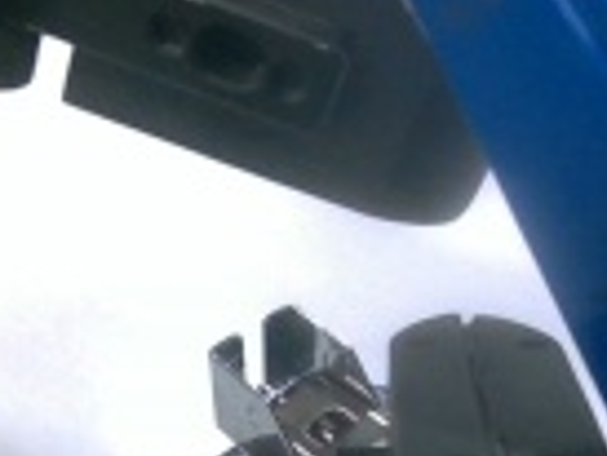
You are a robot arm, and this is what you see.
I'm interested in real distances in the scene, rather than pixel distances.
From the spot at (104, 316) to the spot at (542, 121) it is 14 centimeters.
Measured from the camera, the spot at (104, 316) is 19 centimeters away.
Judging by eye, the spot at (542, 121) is 7 centimeters from the camera.
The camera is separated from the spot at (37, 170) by 24 centimeters.
